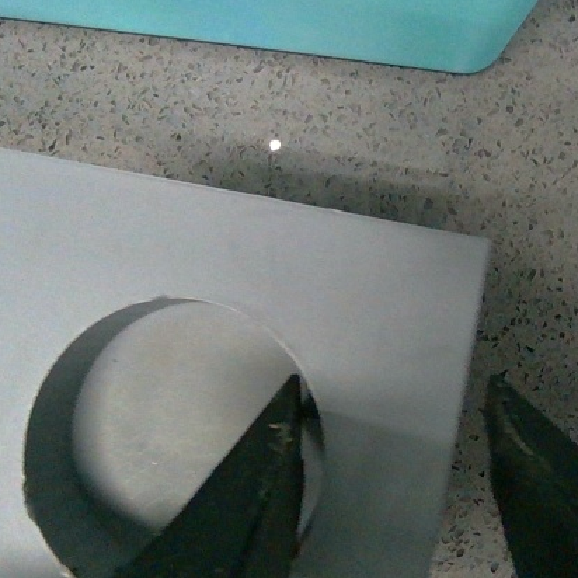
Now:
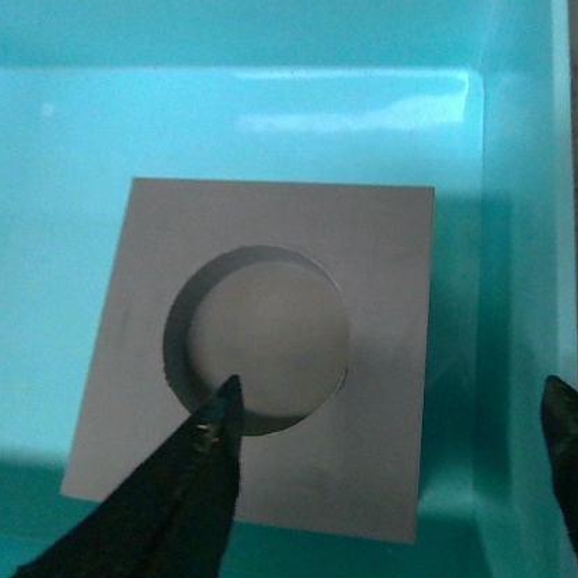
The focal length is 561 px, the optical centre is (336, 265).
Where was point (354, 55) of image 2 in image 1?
out of view
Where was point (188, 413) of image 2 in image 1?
on the gripper
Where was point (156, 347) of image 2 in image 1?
moved
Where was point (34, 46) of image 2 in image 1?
out of view
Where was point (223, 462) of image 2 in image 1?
on the gripper
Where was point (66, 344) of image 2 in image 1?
out of view
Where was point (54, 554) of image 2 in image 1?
on the gripper
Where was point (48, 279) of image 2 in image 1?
out of view
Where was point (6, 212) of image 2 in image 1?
out of view
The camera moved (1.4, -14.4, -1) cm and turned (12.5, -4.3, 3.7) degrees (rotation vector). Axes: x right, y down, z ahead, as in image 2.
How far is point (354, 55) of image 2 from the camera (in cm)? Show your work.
Same point in image 1: out of view, so can't triangulate
Depth ≈ 25.3 cm
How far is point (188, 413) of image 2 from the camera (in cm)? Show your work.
Same point in image 1: it moves with the camera, so can't triangulate
Depth ≈ 14.3 cm
